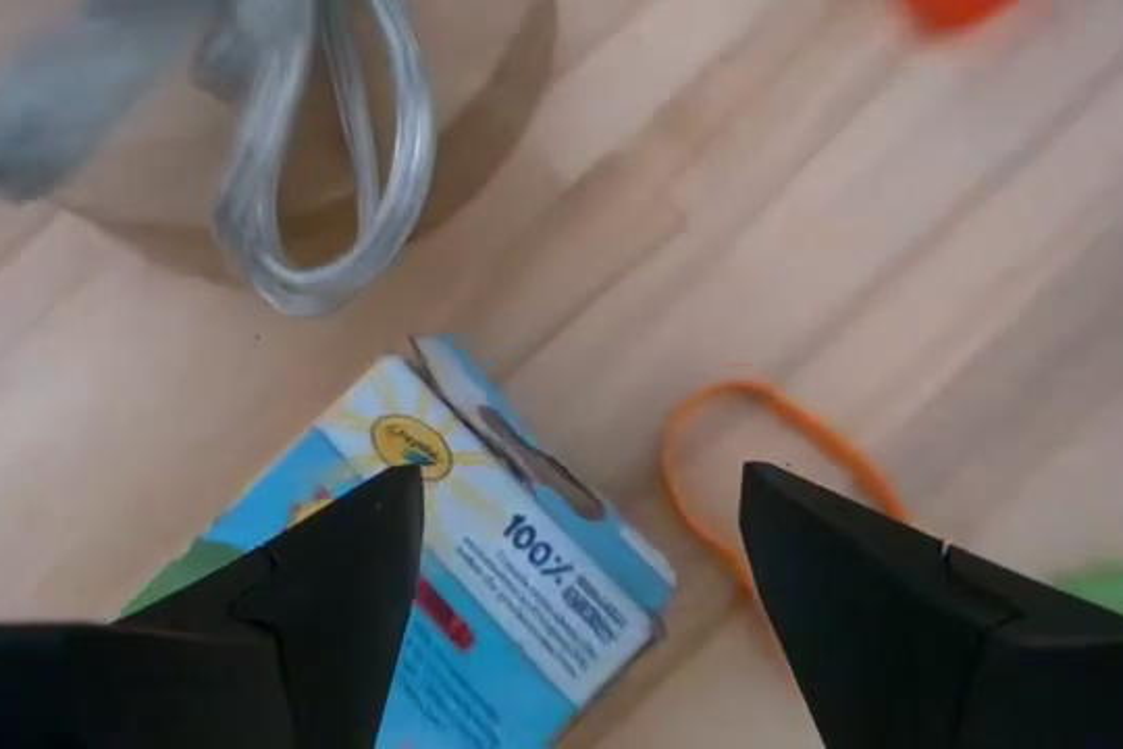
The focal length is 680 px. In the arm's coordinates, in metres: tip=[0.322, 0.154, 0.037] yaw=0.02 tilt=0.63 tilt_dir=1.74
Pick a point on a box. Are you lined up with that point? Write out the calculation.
Box: pixel (545, 583)
Where the gripper would land if lowered straight down: (590, 508)
Gap right in the picture ~ -0.007 m
Gap up in the picture ~ -0.014 m
Picture right, in the arm's axes = (cos(yaw), sin(yaw)) = (cos(0.02), sin(0.02)) = (1.000, 0.020)
Picture up, in the arm's axes = (-sin(yaw), cos(yaw)) = (-0.020, 1.000)
Move = gap right * picture right + gap up * picture up = -0.007 * (1.000, 0.020) + (-0.014) * (-0.020, 1.000) = (-0.007, -0.014) m
Target = tip + move = (0.322, 0.154) + (-0.007, -0.014) = (0.315, 0.140) m
Length of the move = sqrt((-0.007)**2 + (-0.014)**2) = 0.016 m
Lined up (within 0.02 m)? 0.016 < 0.02, so yes
